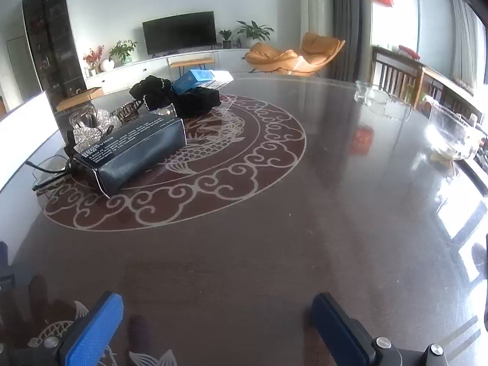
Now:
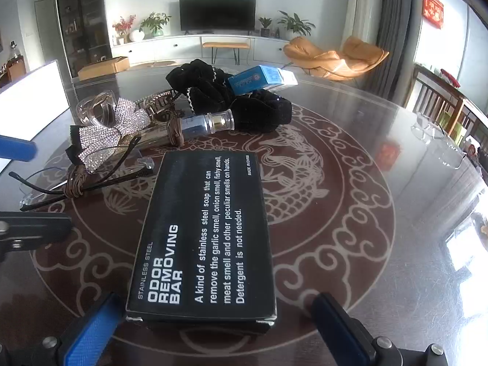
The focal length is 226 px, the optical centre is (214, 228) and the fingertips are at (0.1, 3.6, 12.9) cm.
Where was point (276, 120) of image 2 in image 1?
[206, 104]
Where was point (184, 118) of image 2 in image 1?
[142, 115]
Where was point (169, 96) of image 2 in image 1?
[133, 104]
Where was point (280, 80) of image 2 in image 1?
[211, 77]
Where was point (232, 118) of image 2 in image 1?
[174, 108]
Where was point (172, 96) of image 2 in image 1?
[136, 105]
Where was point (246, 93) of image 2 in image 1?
[185, 91]
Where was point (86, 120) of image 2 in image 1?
[76, 126]
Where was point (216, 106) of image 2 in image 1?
[164, 104]
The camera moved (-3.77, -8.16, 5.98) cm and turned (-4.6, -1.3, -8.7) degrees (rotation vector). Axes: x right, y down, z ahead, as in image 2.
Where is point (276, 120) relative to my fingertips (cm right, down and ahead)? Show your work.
In image 1: (206, 104)
Lens distortion: too large to triangulate
Depth by eye ≈ 20.9 cm
Right of the camera ≈ 6.5 cm
Down from the camera ≈ -11.2 cm
Offset = (right, down, depth) − fingertips = (6.5, -11.2, 20.9) − (0.1, 3.6, 12.9) = (6.4, -14.8, 8.0) cm
Between the fingers? no
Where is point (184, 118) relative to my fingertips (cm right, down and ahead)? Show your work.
In image 1: (142, 115)
Lens distortion: too large to triangulate
Depth by eye ≈ 18.9 cm
Right of the camera ≈ -2.7 cm
Down from the camera ≈ -10.1 cm
Offset = (right, down, depth) − fingertips = (-2.7, -10.1, 18.9) − (0.1, 3.6, 12.9) = (-2.8, -13.7, 6.0) cm
Between the fingers? no
